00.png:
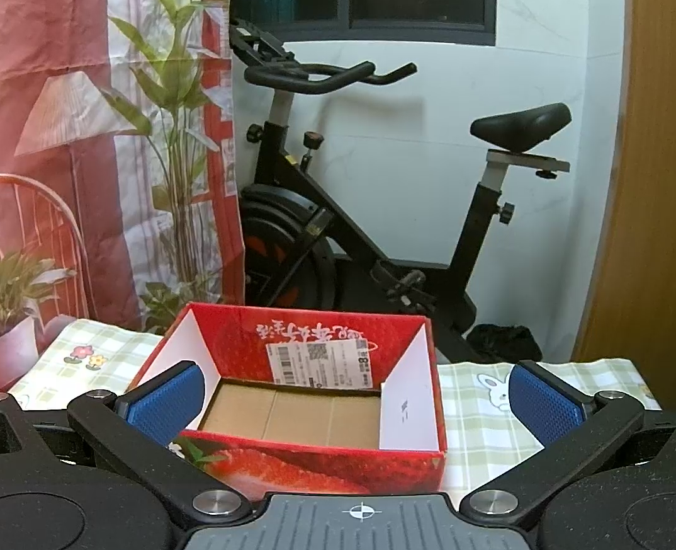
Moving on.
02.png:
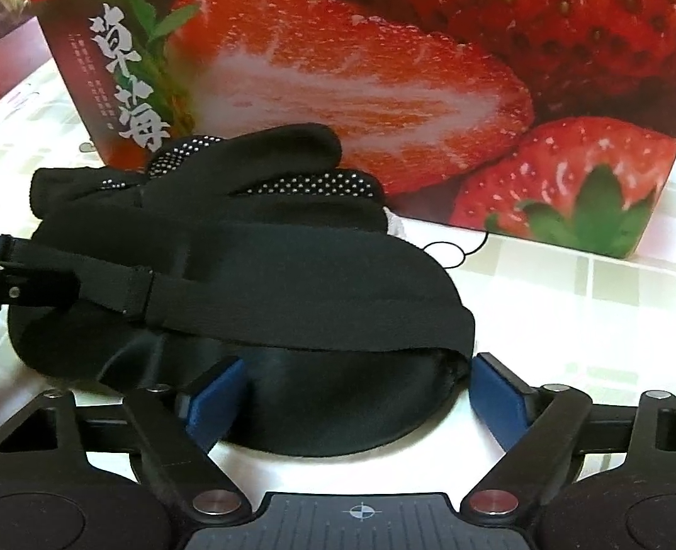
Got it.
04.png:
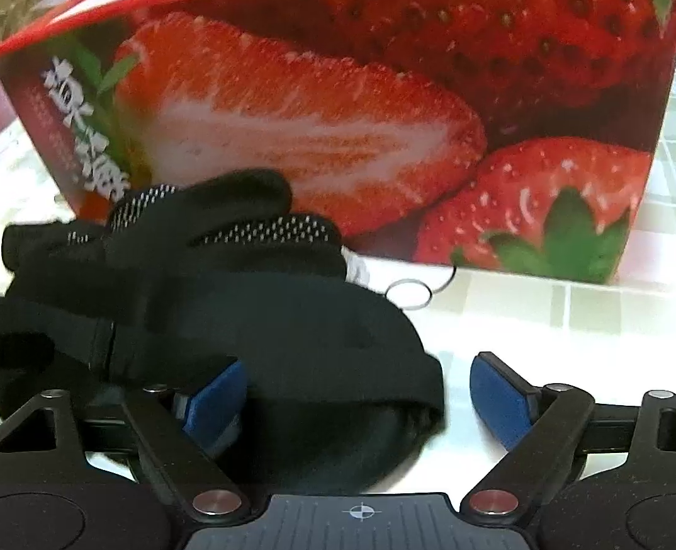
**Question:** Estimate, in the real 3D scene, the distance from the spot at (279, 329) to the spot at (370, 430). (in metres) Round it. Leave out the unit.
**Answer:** 0.05

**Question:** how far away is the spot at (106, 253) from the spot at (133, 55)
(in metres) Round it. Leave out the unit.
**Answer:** 0.09

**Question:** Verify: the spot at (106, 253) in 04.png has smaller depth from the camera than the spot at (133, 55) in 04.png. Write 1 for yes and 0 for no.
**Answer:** 0

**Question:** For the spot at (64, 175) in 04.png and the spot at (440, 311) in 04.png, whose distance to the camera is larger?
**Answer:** spot at (64, 175) in 04.png

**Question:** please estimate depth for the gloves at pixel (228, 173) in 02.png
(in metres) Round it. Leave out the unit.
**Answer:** 0.19

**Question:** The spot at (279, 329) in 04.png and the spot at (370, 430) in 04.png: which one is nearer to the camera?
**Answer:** spot at (370, 430) in 04.png

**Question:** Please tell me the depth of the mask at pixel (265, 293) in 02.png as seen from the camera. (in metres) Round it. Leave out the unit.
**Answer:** 0.17

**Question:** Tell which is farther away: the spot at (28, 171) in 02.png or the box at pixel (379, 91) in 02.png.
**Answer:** spot at (28, 171) in 02.png

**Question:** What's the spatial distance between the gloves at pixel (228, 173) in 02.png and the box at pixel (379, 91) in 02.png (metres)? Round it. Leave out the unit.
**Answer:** 0.07

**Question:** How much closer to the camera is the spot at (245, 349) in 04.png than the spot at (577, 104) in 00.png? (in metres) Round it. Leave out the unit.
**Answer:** 0.99

